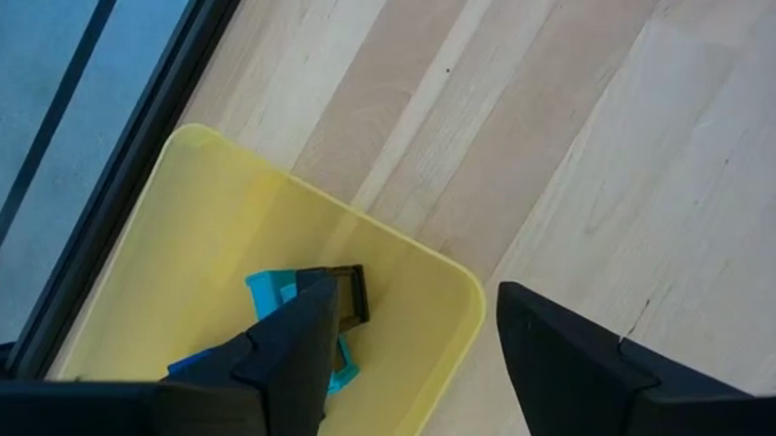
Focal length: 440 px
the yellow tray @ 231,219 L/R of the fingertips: left
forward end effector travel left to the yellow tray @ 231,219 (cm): 18.1
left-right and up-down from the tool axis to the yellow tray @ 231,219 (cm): left 10.9; down 4.3
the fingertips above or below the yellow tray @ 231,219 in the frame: below
